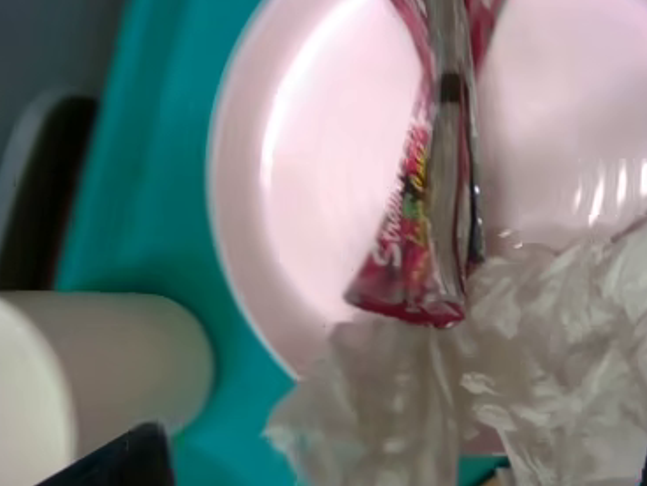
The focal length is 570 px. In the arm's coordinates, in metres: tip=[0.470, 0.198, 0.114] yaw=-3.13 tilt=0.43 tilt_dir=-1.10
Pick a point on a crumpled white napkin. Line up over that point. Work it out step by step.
Crumpled white napkin: at (552, 372)
Spot straight below the gripper: (460, 347)
Offset right in the picture ~ 0.029 m
Offset up in the picture ~ -0.006 m
Picture right, in the arm's axes = (cos(yaw), sin(yaw)) = (cos(-3.13), sin(-3.13)) = (-1.000, -0.012)
Picture up, in the arm's axes = (-sin(yaw), cos(yaw)) = (0.012, -1.000)
Move = offset right * picture right + offset up * picture up = 0.029 * (-1.000, -0.012) + (-0.006) * (0.012, -1.000) = (-0.029, 0.006) m
New position = tip + move = (0.470, 0.198) + (-0.029, 0.006) = (0.441, 0.204) m
Distance to move = sqrt((-0.029)**2 + 0.006**2) = 0.030 m
Already lined up (within 0.02 m)? 0.030 >= 0.02, so no
